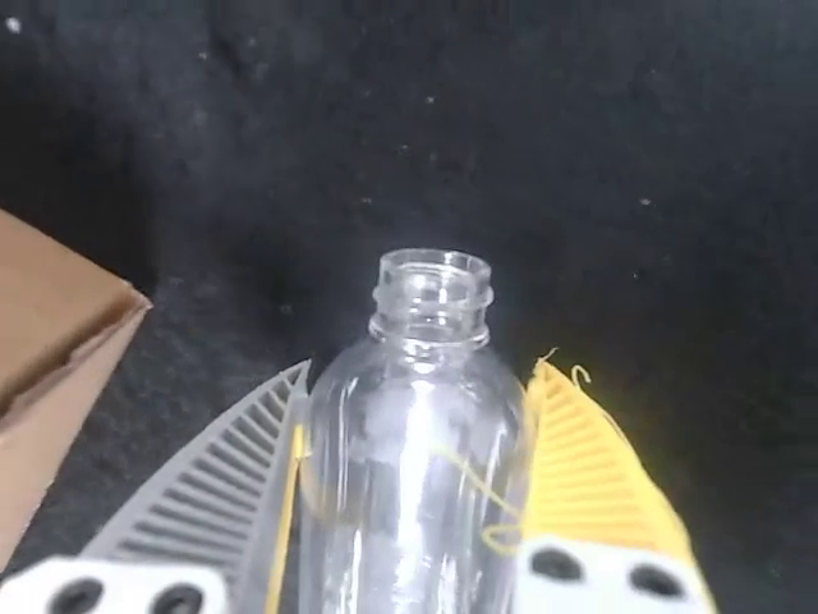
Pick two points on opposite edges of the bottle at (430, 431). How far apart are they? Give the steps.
Actual size ≈ 4.1 cm
Edge pixels: (306, 430), (522, 433)
Apparent size = √((522 - 306)² + (433 - 430)²) = 216 px
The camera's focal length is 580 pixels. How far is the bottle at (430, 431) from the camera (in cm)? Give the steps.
Depth = focal length × actual size / apparent size = 580 × 4.1 / 216 = 11.0 cm
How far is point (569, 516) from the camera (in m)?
0.090
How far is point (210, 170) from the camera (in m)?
0.120
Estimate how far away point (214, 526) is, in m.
0.089
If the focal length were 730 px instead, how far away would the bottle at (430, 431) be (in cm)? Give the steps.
Depth = focal length × actual size / apparent size = 730 × 4.1 / 216 = 13.9 cm
